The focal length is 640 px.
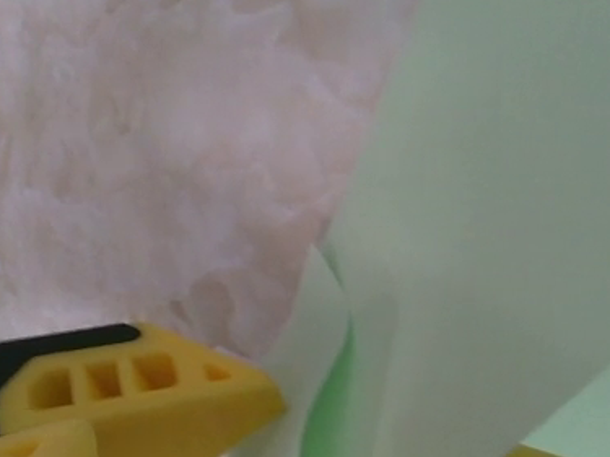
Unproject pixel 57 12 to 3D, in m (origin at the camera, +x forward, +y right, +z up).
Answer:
(0.251, -0.101, 0.089)

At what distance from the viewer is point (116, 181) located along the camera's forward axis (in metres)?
0.24

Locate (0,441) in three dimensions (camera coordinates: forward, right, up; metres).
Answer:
(0.080, -0.039, -0.028)

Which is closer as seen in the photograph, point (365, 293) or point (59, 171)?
point (365, 293)

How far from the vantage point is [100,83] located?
237 mm

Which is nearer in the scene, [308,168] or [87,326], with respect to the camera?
[308,168]

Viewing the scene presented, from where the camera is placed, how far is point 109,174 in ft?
0.80

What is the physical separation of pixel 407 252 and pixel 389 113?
1.24 inches

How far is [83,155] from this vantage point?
25.6cm

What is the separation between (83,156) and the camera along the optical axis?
0.841 ft

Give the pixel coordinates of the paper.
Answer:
(568, 135)

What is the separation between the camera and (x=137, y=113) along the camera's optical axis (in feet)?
0.72

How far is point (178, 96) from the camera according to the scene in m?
0.20

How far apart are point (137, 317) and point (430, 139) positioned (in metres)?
0.15

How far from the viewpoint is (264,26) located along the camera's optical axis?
16.8 cm

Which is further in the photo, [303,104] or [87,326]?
[87,326]

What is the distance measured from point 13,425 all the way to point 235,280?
0.09 m

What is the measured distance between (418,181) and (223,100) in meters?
0.07
